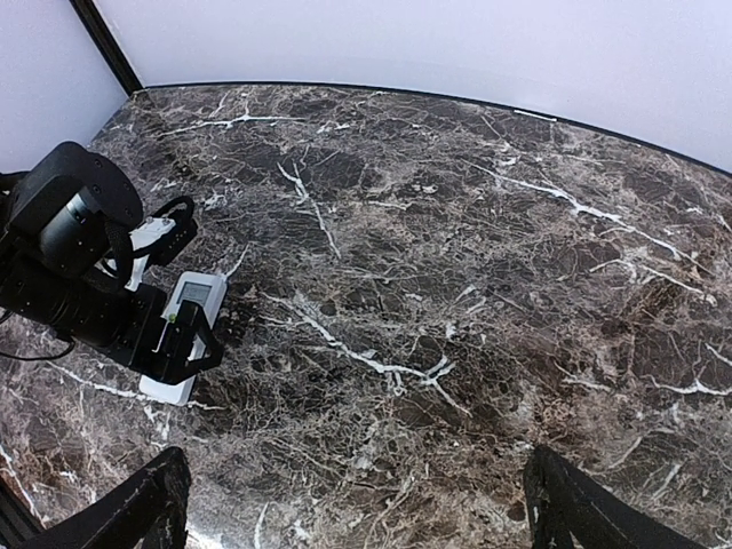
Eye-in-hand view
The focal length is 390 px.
Query: Relative to the TCP, is the white remote control @ [199, 288] off to the right?
Result: Nope
Query: Would the white remote control @ [199, 288] remain out ahead of the end effector after it moves 7 inches forward?
Result: Yep
